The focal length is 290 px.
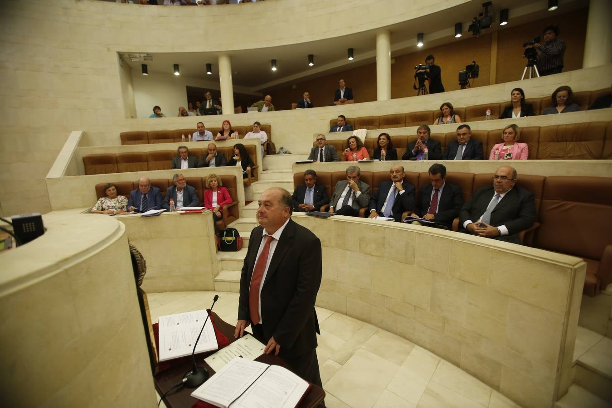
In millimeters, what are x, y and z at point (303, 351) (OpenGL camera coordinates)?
(-11, -784, -1562)

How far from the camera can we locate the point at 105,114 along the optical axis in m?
7.90

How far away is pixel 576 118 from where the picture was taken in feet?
11.5

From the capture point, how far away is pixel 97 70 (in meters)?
7.79

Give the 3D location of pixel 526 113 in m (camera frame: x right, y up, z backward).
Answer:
(3.45, 1.42, -4.61)

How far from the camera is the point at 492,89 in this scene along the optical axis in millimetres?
5812

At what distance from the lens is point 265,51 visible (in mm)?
8938

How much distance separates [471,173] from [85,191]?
554 centimetres

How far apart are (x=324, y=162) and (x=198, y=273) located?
7.57 ft

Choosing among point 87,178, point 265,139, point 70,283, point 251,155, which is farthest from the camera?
point 265,139

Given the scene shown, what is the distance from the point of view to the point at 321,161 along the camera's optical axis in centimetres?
516

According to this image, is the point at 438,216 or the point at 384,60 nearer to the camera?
the point at 438,216

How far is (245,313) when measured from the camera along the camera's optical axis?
1.68 m

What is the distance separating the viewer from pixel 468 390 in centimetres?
199

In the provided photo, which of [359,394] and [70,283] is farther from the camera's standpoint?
[359,394]

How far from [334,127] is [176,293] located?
4.80m

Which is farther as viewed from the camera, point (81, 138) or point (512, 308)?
point (81, 138)

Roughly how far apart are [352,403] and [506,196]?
6.99 feet

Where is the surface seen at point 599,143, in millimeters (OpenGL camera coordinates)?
(3082, 636, -3090)

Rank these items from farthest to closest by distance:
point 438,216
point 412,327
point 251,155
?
point 251,155, point 438,216, point 412,327

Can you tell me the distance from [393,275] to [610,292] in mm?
1374

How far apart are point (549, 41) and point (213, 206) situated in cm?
637

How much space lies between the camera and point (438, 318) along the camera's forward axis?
2.29 meters
